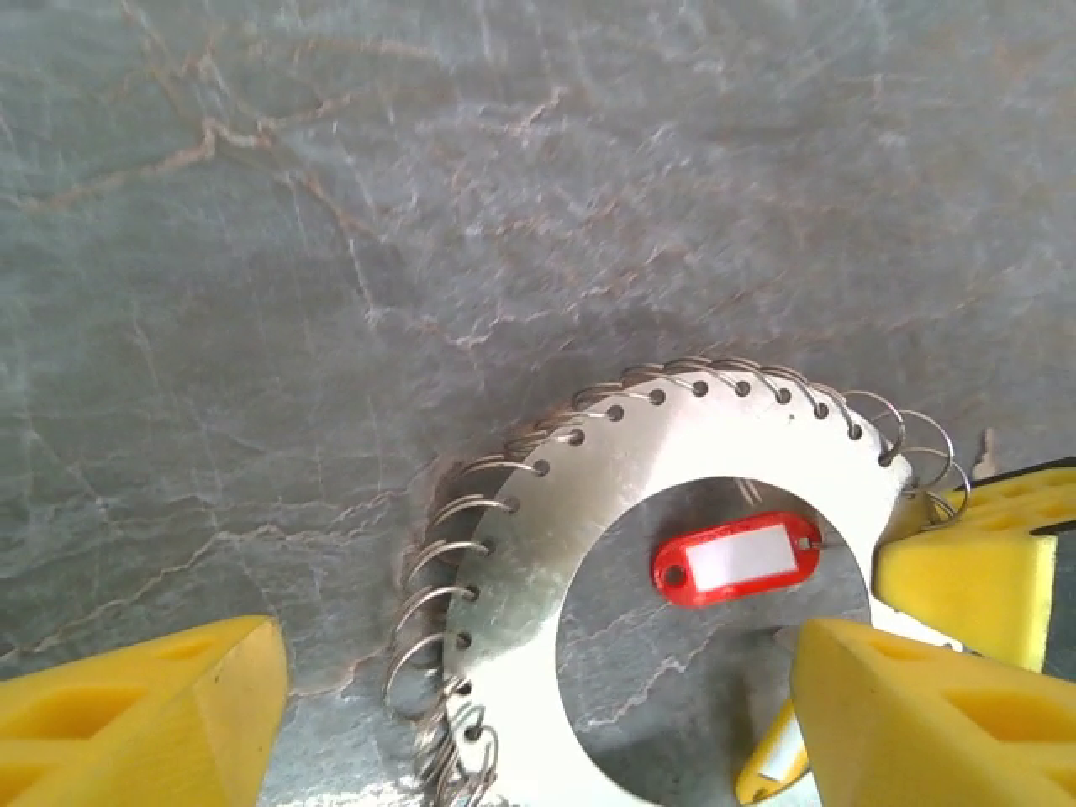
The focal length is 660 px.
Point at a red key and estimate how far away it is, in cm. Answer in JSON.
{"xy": [748, 555], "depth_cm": 19.2}
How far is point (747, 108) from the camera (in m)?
0.26
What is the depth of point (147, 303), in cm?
13.7
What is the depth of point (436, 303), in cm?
17.4
